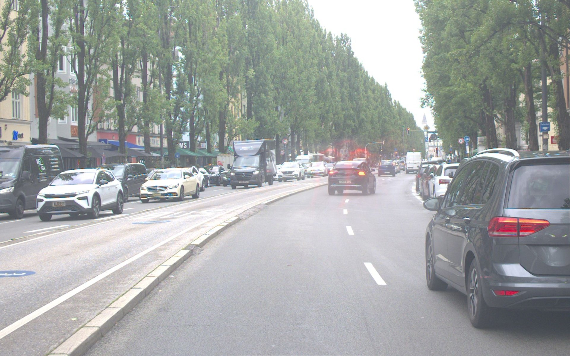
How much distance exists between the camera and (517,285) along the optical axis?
8.31m

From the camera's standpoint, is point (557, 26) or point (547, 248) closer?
point (547, 248)

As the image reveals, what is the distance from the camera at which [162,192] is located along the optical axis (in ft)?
149

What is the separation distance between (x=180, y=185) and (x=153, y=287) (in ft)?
112

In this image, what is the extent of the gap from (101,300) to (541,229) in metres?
4.76

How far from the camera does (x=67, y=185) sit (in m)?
33.3

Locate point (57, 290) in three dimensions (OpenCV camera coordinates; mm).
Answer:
(-2582, 1325, 11653)

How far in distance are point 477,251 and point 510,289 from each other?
1.42ft

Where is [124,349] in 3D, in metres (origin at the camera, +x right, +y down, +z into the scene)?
(-1.30, 1.43, 8.36)

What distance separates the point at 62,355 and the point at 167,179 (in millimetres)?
38337

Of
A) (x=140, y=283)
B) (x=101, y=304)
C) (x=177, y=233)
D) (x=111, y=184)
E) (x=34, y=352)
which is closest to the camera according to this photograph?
(x=34, y=352)

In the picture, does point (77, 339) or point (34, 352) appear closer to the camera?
point (34, 352)

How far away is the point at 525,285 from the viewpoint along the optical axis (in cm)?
825

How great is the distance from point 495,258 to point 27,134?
64420mm

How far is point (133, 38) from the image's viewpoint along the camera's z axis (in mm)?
73778

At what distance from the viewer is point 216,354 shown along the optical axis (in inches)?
320

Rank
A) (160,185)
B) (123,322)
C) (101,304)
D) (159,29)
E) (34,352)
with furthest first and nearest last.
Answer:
(159,29) → (160,185) → (101,304) → (123,322) → (34,352)

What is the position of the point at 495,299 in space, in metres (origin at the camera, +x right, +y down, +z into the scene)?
(1.84, 1.08, 8.82)

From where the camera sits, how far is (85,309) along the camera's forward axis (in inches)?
399

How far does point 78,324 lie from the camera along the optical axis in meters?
9.06

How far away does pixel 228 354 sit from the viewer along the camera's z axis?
27.0 ft

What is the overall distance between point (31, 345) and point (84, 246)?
1037cm

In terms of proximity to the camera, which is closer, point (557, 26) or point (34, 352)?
point (34, 352)
